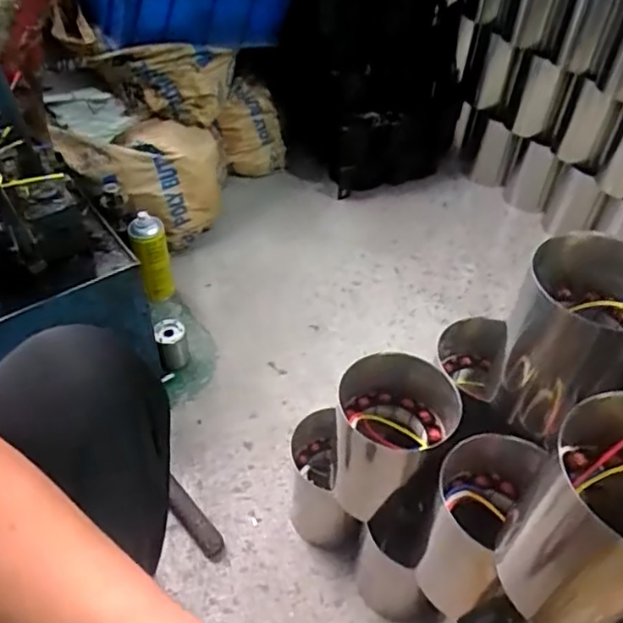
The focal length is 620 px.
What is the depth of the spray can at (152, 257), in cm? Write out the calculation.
Opposite edges: (140, 211), (167, 299)
Real size ≈ 16.7 cm
Size in the image = sqrt((167 - 140)^2 + (299 - 211)^2) = 92 px
Depth = focal length * real size / size in the image = 620 * 16.7 / 92 = 112.5 cm
